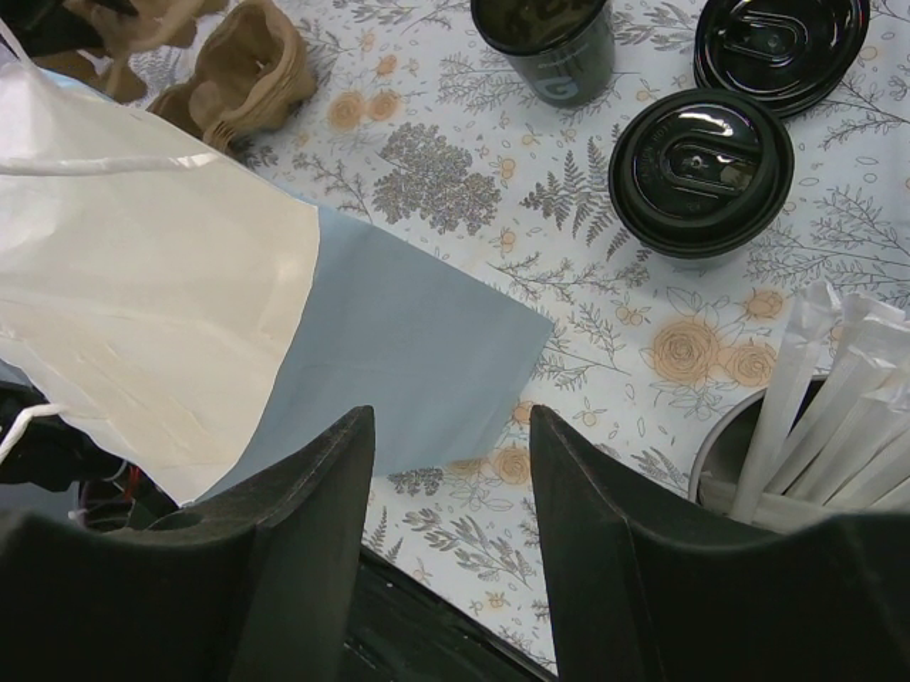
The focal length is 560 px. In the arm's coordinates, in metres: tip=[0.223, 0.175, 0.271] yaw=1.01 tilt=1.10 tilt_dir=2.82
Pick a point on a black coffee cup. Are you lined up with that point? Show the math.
Black coffee cup: at (555, 41)
Spot straight below the gripper: (615, 435)
Offset right in the image: about -0.006 m
Offset up in the image: about 0.226 m
Image right, in the arm's axes = (cos(yaw), sin(yaw)) = (cos(1.01), sin(1.01)) = (0.532, 0.847)
Image up, in the arm's axes = (-sin(yaw), cos(yaw)) = (-0.847, 0.532)
Move = offset right * image right + offset up * image up = -0.006 * (0.532, 0.847) + 0.226 * (-0.847, 0.532) = (-0.195, 0.115) m
New position = tip + move = (0.223, 0.175) + (-0.195, 0.115) = (0.028, 0.290) m
Length of the move = sqrt((-0.195)^2 + 0.115^2) = 0.226 m
Lined up (within 0.02 m)? 0.226 >= 0.02, so no
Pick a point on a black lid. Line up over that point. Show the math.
Black lid: at (785, 53)
Spot straight below the gripper: (615, 435)
Offset right in the image: about 0.118 m
Offset up in the image: about 0.223 m
Image right, in the arm's axes = (cos(yaw), sin(yaw)) = (cos(1.01), sin(1.01)) = (0.532, 0.847)
Image up, in the arm's axes = (-sin(yaw), cos(yaw)) = (-0.847, 0.532)
Move = offset right * image right + offset up * image up = 0.118 * (0.532, 0.847) + 0.223 * (-0.847, 0.532) = (-0.126, 0.219) m
New position = tip + move = (0.223, 0.175) + (-0.126, 0.219) = (0.097, 0.394) m
Length of the move = sqrt((-0.126)^2 + 0.219^2) = 0.253 m
Already lined up (within 0.02 m)? 0.253 >= 0.02, so no
